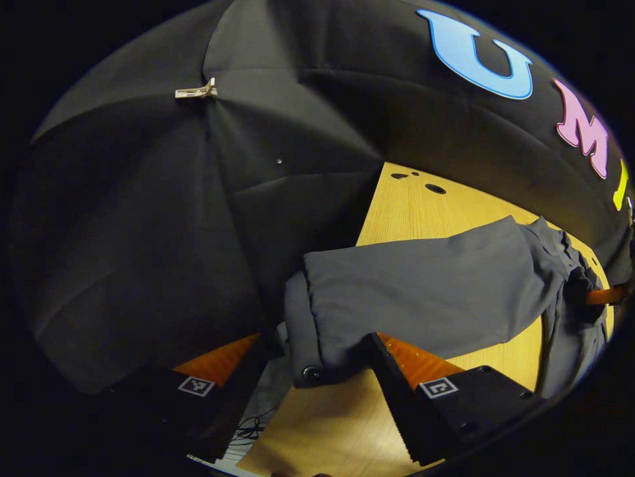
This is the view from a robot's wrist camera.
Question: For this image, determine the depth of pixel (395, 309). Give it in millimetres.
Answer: approximately 173 mm

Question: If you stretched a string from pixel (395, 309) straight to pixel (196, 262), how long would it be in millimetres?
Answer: approximately 368 mm

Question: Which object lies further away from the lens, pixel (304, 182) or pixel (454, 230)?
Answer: pixel (304, 182)

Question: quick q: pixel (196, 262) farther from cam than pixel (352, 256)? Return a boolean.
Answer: true

